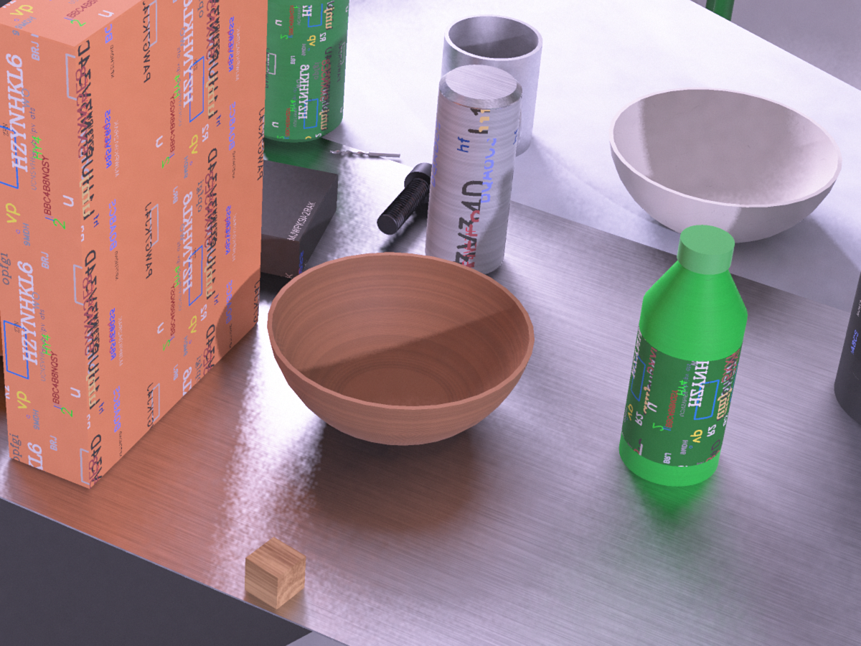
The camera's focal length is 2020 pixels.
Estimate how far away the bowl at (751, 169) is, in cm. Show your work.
True size: about 15.3 cm
Edges: (609, 144), (833, 184)
Apparent size = sqrt((833 - 609)^2 + (184 - 144)^2) = 228 px
Distance from the camera = focal length * true size / apparent size = 2020 * 15.3 / 228 = 135.6 cm
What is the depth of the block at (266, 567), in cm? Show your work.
True size: about 3.5 cm
Edges: (248, 556), (301, 589)
Apparent size = sqrt((301 - 248)^2 + (589 - 556)^2) = 62 px
Distance from the camera = focal length * true size / apparent size = 2020 * 3.5 / 62 = 114.0 cm
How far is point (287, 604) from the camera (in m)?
1.067
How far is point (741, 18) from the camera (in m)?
3.496
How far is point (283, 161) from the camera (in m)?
1.433
